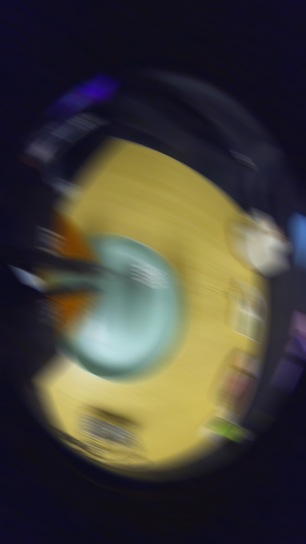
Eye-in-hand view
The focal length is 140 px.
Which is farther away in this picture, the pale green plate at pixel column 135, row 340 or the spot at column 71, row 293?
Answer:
The pale green plate at pixel column 135, row 340
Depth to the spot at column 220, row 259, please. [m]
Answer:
About 0.324 m
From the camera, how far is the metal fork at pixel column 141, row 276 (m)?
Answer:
About 0.219 m
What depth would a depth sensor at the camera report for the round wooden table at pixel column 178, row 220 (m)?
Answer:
About 0.296 m
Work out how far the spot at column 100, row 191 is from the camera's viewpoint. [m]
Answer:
About 0.244 m
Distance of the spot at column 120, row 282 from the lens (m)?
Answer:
About 0.209 m
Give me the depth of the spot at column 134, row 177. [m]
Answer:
About 0.287 m
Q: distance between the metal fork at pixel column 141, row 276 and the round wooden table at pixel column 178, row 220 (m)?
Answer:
About 0.173 m
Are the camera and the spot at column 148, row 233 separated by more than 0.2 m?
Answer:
Yes
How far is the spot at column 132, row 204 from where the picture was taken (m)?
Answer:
About 0.262 m
